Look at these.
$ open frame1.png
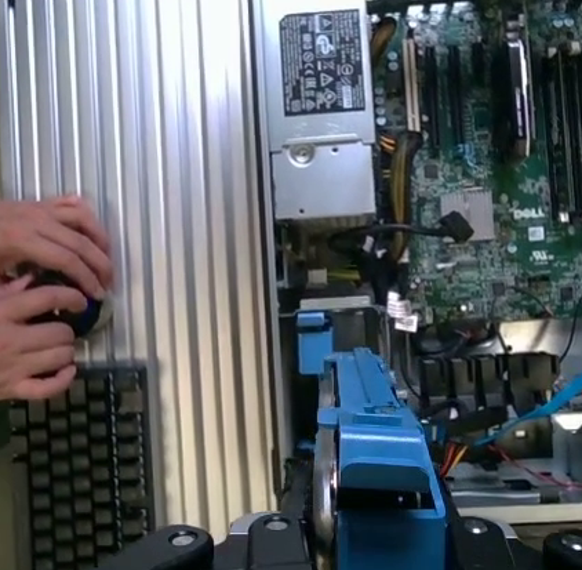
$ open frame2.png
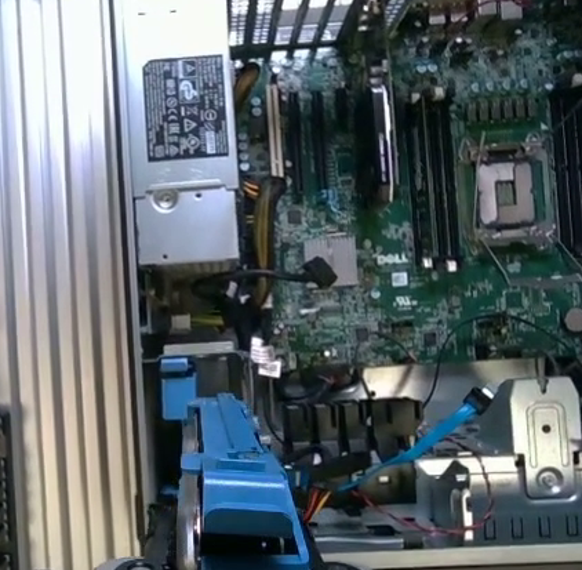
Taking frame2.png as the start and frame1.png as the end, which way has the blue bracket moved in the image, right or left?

right

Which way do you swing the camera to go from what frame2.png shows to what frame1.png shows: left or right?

left

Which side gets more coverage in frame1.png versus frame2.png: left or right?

left

